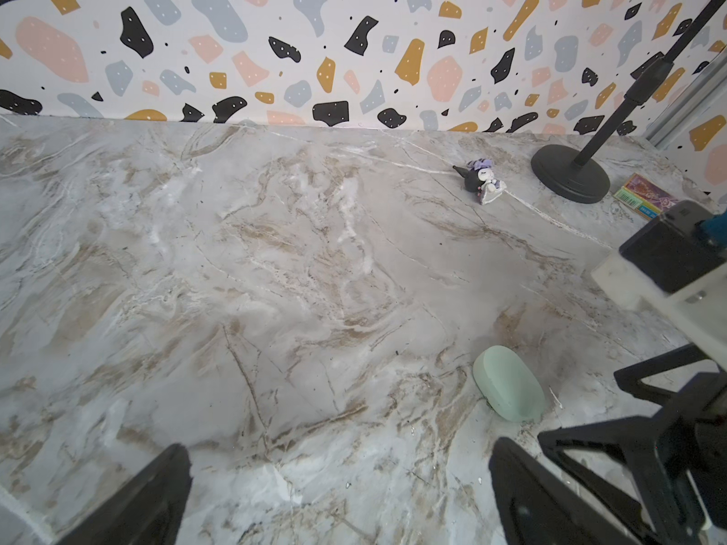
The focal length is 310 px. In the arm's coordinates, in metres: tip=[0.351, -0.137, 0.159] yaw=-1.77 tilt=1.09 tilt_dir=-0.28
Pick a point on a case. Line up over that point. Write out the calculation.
Case: at (508, 383)
Going straight down, the gripper lands at: (303, 497)
Offset right in the picture ≈ 0.169 m
Offset up in the picture ≈ 0.075 m
Picture right, in the arm's axes = (cos(yaw), sin(yaw)) = (cos(-1.77), sin(-1.77)) = (-0.198, -0.980)
Picture up, in the arm's axes = (-sin(yaw), cos(yaw)) = (0.980, -0.198)
Move = offset right · picture right + offset up · picture up = 0.169 · (-0.198, -0.980) + 0.075 · (0.980, -0.198) = (0.040, -0.180) m
Goal = tip + move = (0.351, -0.137) + (0.040, -0.180) = (0.391, -0.317) m
Length of the move = √(0.040² + (-0.180)²) = 0.184 m
Lined up to begin with (within 0.02 m)? 0.184 ≥ 0.02, so no
